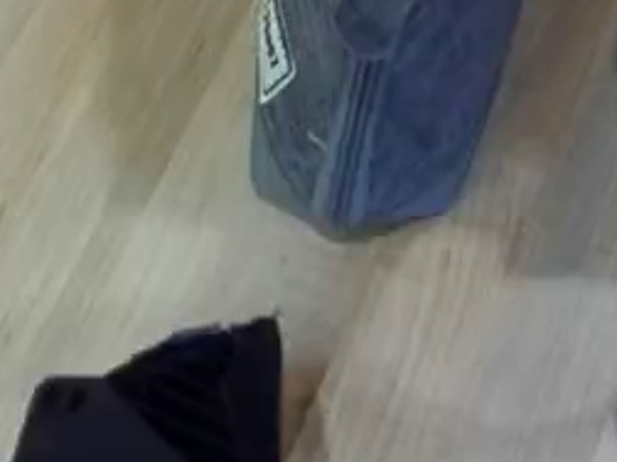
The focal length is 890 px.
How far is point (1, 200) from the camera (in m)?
0.357
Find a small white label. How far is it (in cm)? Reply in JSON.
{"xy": [276, 65], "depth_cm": 30.3}
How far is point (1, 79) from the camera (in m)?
0.377
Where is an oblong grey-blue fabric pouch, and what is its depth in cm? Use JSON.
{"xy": [384, 18], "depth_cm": 25.2}
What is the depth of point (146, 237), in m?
0.341
